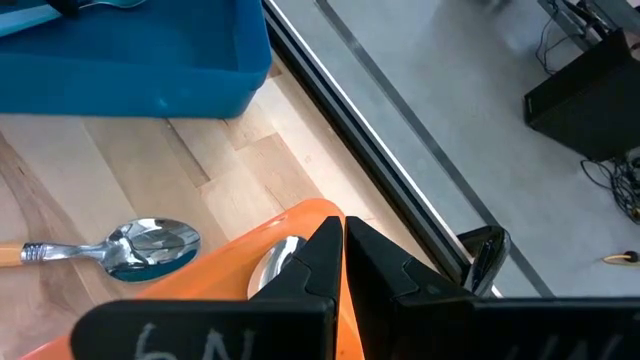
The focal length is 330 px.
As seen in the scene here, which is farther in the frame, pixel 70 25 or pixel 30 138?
pixel 70 25

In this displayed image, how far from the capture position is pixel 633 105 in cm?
163.7

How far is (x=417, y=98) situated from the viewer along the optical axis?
170.0cm

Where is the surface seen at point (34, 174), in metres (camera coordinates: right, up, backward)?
(-0.187, 0.001, -0.213)

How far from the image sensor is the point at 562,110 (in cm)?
177.8

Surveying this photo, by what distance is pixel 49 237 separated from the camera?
0.201 m

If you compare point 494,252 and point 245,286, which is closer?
point 245,286

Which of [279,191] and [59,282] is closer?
[59,282]

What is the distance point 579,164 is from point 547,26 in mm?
1148

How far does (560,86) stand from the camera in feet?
5.856

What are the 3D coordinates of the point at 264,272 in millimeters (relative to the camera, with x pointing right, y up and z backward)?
(-36, -64, -216)

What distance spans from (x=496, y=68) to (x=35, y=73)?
7.906 feet

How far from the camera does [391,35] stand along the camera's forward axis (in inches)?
73.23

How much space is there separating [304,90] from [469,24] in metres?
2.369

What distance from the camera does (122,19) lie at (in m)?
0.285

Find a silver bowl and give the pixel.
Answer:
(275, 262)

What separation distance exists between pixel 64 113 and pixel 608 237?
7.780ft

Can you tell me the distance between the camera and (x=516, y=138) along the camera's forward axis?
6.087 ft
